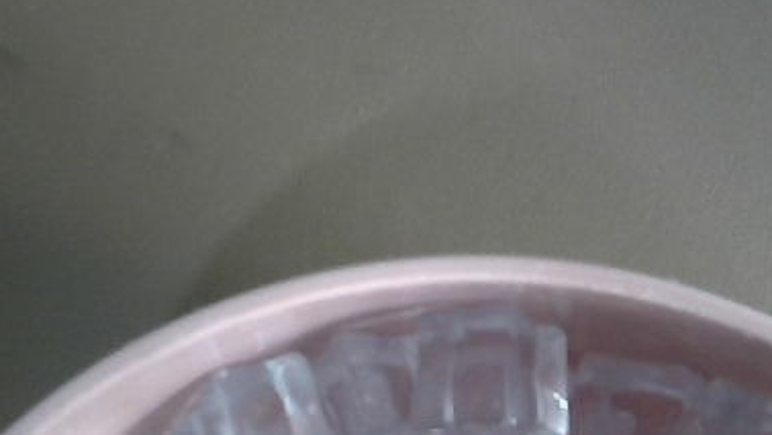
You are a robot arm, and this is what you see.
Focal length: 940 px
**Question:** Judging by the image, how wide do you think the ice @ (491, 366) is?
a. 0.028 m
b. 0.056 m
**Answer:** a. 0.028 m

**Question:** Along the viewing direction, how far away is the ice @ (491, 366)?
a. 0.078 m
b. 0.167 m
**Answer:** b. 0.167 m

